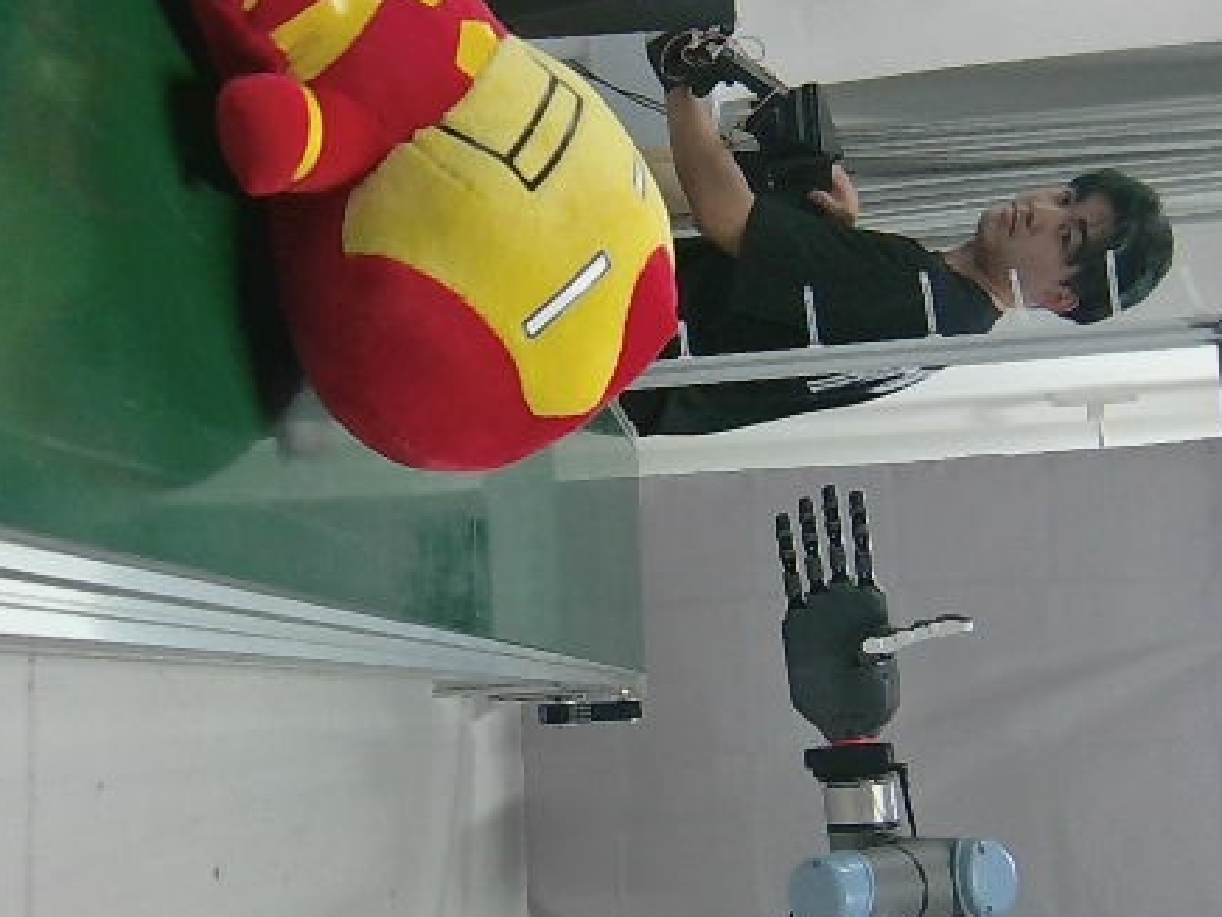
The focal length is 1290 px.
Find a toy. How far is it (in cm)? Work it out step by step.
Position in the image: (466, 211)
Edge pixels: (269, 203), (584, 85)
Size in pixels = √((584 - 269)² + (203 - 85)²) = 336 px
Real size ≈ 10.1 cm
Distance from the camera = focal length × real size / size in pixels = 1290 × 10.1 / 336 = 38.8 cm
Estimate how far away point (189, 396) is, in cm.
33.3
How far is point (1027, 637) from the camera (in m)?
1.606
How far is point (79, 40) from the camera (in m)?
0.286
